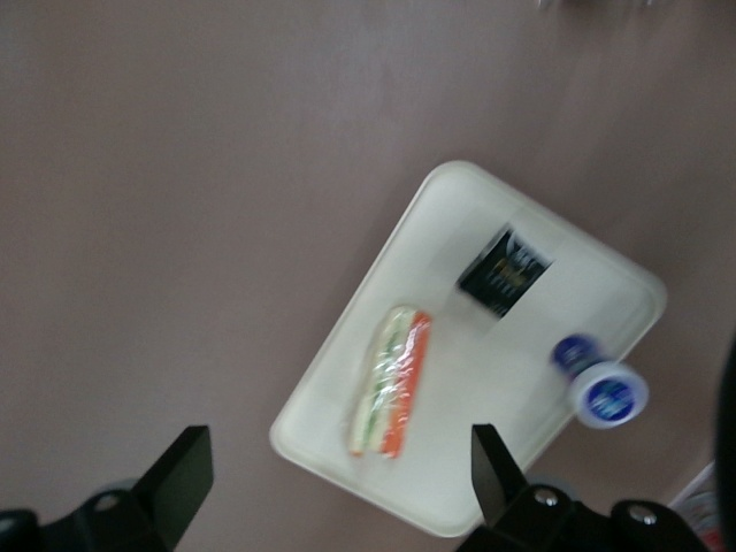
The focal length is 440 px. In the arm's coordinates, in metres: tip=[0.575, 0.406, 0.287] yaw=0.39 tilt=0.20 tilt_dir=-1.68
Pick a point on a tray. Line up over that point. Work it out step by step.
Tray: pixel (489, 374)
Where the gripper would land: (393, 241)
Gap right in the picture ≈ 0.099 m
Gap up in the picture ≈ -0.143 m
Picture right, in the arm's axes = (cos(yaw), sin(yaw)) = (cos(0.39), sin(0.39)) = (0.925, 0.380)
Picture up, in the arm's axes = (-sin(yaw), cos(yaw)) = (-0.380, 0.925)
Move = gap right × picture right + gap up × picture up = 0.099 × (0.925, 0.380) + (-0.143) × (-0.380, 0.925) = (0.146, -0.095) m
Target = tip + move = (0.575, 0.406) + (0.146, -0.095) = (0.721, 0.311) m
Distance to move = √(0.146² + (-0.095)²) = 0.174 m
Lined up before moving (within 0.02 m)? 0.174 ≥ 0.02, so no
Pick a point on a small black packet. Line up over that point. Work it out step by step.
Small black packet: pixel (507, 267)
Where the gripper would land: (393, 241)
Gap right in the picture ≈ 0.104 m
Gap up in the picture ≈ -0.018 m
Picture right, in the arm's axes = (cos(yaw), sin(yaw)) = (cos(0.39), sin(0.39)) = (0.925, 0.380)
Picture up, in the arm's axes = (-sin(yaw), cos(yaw)) = (-0.380, 0.925)
Move = gap right × picture right + gap up × picture up = 0.104 × (0.925, 0.380) + (-0.018) × (-0.380, 0.925) = (0.103, 0.023) m
Target = tip + move = (0.575, 0.406) + (0.103, 0.023) = (0.678, 0.429) m
Distance to move = √(0.103² + 0.023²) = 0.106 m
Lined up before moving (within 0.02 m)? 0.106 ≥ 0.02, so no
